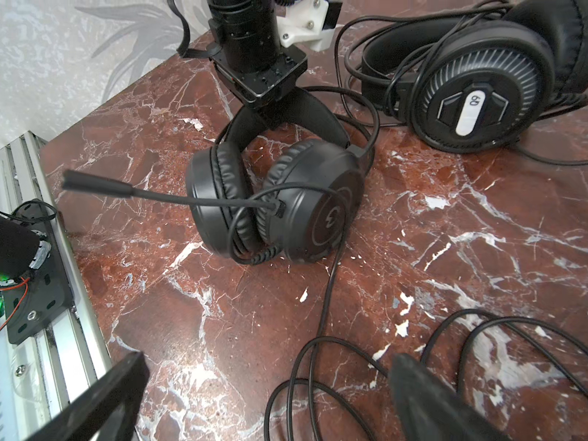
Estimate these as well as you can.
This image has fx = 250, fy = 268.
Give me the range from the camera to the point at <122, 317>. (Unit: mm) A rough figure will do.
244 mm
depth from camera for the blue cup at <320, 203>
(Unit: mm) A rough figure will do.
Not in this picture
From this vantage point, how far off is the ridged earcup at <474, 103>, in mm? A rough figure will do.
232 mm
